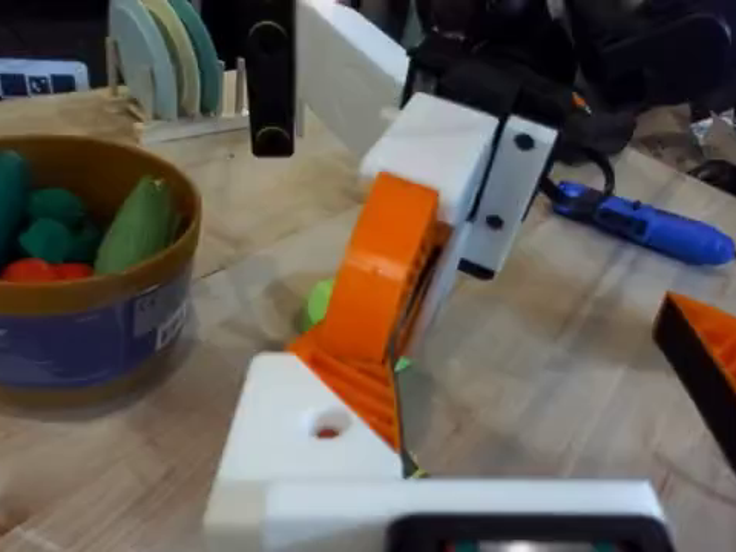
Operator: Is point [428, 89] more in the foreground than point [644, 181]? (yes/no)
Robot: yes
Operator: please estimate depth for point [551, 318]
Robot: approximately 0.479 m
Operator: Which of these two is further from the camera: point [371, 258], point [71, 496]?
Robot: point [71, 496]
